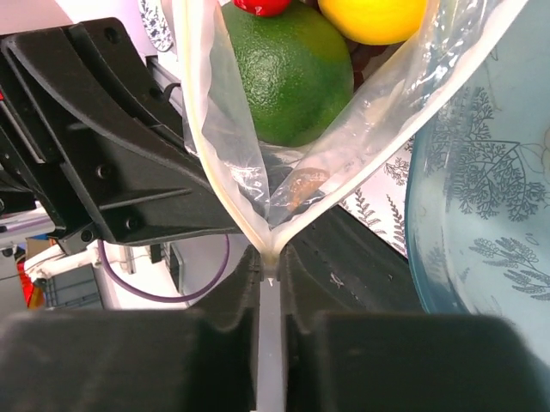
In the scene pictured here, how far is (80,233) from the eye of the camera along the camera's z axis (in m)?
0.165

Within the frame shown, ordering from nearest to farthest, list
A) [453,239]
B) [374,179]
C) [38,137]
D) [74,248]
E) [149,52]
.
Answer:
[38,137]
[74,248]
[453,239]
[374,179]
[149,52]

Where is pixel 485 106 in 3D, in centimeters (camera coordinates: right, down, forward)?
(10.7, -5.2, 17.0)

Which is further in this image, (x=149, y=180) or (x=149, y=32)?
(x=149, y=32)

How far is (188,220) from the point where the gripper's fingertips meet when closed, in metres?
0.044

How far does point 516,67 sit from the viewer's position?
0.509 ft

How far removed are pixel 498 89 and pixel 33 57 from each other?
0.205 meters

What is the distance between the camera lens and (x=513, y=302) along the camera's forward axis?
0.181 m

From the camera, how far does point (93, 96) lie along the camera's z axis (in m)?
0.141

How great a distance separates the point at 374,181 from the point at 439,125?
62 millimetres

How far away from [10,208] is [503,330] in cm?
30.2

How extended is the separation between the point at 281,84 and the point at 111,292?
2.413 meters

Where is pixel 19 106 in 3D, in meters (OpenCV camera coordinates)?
(-0.105, -0.043, 0.137)

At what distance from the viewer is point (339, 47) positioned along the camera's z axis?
17.1cm

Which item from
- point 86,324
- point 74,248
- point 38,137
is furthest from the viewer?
point 74,248

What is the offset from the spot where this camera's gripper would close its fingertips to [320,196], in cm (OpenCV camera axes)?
(2.1, -2.5, 0.1)

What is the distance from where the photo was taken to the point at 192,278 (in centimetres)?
75.3

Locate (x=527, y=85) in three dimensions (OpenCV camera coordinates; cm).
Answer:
(11.6, -5.7, 15.3)

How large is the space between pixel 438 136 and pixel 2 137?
0.221 meters

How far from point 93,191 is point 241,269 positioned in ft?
0.302

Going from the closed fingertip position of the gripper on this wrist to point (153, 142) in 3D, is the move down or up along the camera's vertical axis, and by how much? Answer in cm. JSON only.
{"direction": "up", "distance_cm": 4.8}

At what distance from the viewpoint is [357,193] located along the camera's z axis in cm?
26.1

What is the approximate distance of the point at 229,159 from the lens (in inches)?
5.82

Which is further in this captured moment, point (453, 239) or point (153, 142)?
point (453, 239)

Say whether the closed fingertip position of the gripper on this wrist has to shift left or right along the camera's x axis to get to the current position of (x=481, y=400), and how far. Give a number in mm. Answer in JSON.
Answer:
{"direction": "right", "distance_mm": 20}

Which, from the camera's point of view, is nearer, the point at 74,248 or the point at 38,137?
the point at 38,137

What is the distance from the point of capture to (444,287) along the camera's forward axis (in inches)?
8.42
